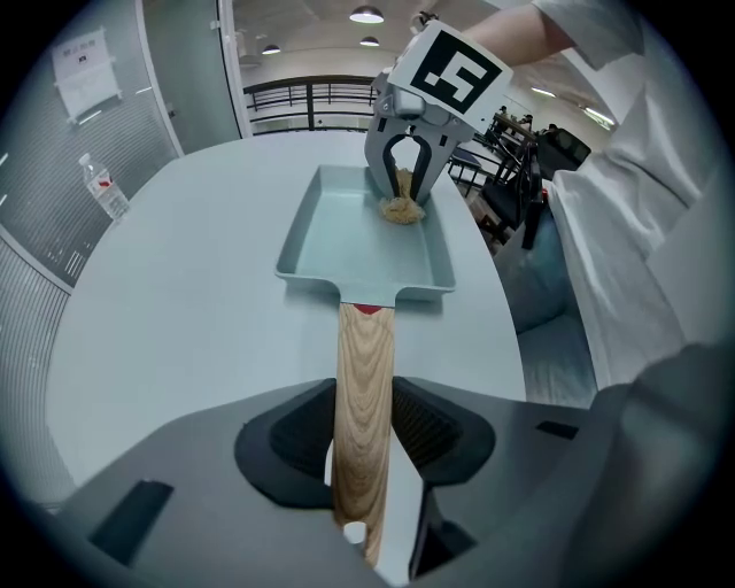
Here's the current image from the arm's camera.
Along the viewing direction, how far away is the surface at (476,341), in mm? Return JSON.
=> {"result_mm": 145}
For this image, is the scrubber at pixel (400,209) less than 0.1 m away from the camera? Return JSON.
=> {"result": false}
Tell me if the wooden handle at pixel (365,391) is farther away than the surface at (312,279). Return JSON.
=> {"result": false}
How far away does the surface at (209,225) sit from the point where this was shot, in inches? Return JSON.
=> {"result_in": 7.2}
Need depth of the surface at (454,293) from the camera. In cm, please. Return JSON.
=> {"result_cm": 16.7}
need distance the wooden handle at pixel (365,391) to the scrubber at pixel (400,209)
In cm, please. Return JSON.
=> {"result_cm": 20.2}
